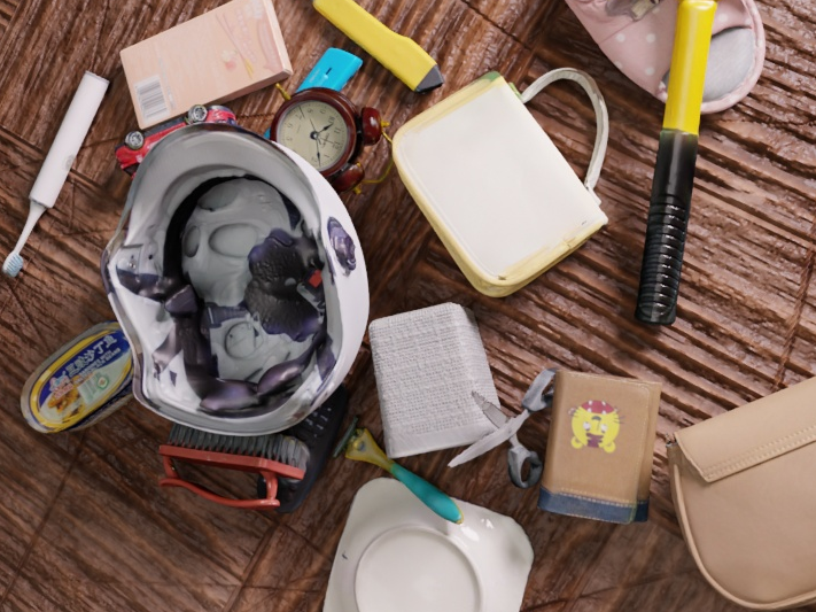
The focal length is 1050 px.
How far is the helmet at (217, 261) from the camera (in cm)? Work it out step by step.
Edges: (233, 127), (233, 436)
Actual span parallel to the image plane ~ 26.5 cm
Span in the image = 436 - 127 = 309 px
Distance = focal length * actual span / span in the image = 1050 * 26.5 / 309 = 90.0 cm
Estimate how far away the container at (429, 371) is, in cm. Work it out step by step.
Edges: (419, 308), (452, 448)
Actual span parallel to the image plane ~ 11.9 cm
Span in the image = sqrt((452 - 419)**2 + (448 - 308)**2) = 144 px
Distance = focal length * actual span / span in the image = 1050 * 11.9 / 144 = 86.8 cm
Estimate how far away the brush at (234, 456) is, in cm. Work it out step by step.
Edges: (159, 456), (305, 470)
Actual span parallel to the image plane ~ 13.1 cm
Span in the image = sqrt((305 - 159)**2 + (470 - 456)**2) = 147 px
Distance = focal length * actual span / span in the image = 1050 * 13.1 / 147 = 93.6 cm
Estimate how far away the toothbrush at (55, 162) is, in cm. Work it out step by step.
Edges: (98, 74), (6, 275)
Actual span parallel to the image plane ~ 22.1 cm
Span in the image = sqrt((98 - 6)**2 + (275 - 74)**2) = 221 px
Distance = focal length * actual span / span in the image = 1050 * 22.1 / 221 = 105.0 cm
